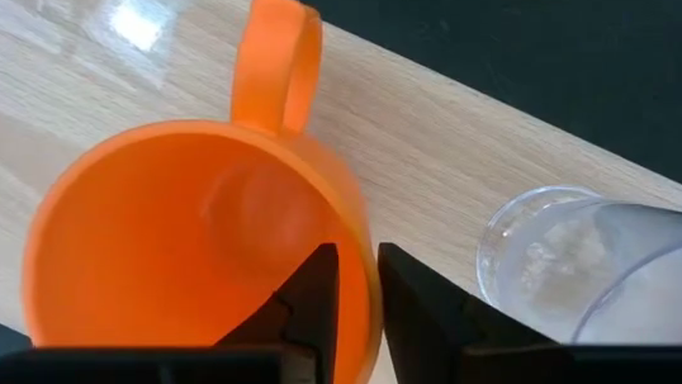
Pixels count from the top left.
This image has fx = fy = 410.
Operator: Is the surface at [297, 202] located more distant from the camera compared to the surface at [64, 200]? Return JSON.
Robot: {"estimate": true}
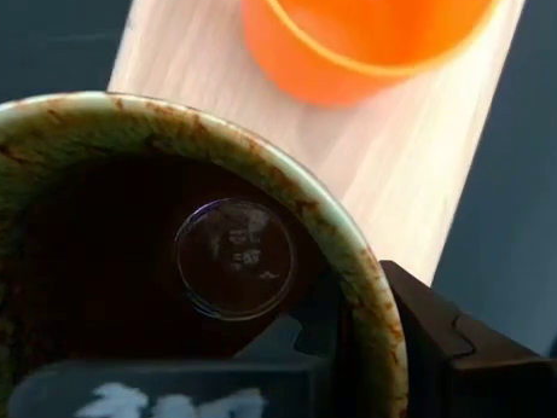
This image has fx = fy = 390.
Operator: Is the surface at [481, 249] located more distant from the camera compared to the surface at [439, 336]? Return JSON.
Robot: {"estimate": true}
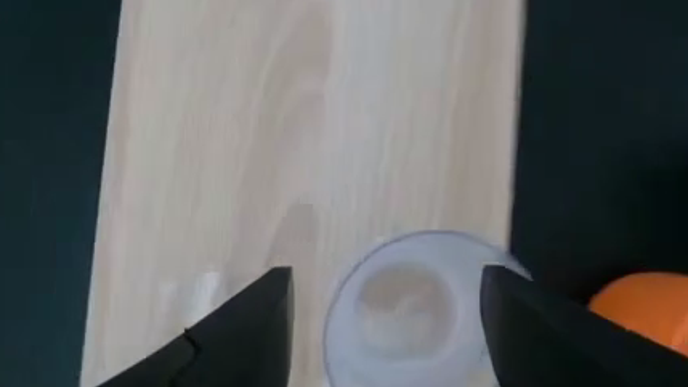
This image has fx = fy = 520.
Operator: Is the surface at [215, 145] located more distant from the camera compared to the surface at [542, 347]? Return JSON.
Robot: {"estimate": true}
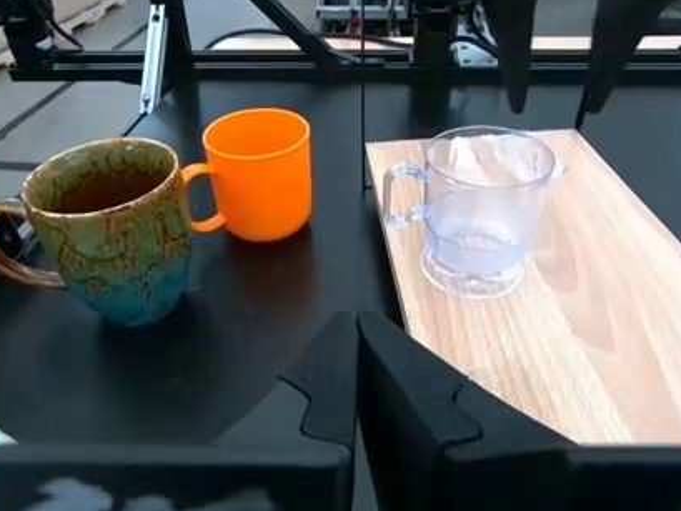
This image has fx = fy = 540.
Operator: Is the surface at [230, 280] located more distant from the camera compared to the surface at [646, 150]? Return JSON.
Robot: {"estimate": false}
